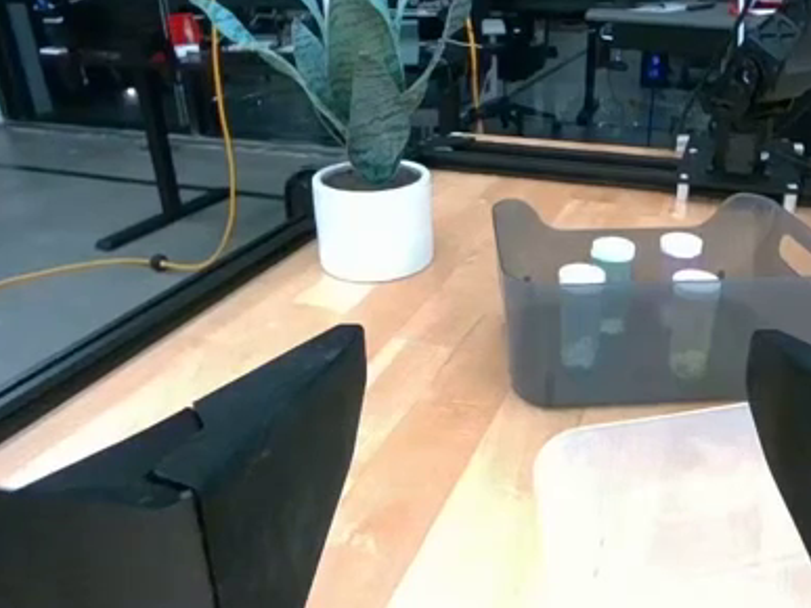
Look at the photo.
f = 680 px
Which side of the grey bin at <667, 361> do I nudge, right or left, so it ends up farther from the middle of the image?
left
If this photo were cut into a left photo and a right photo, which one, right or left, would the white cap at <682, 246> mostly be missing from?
left
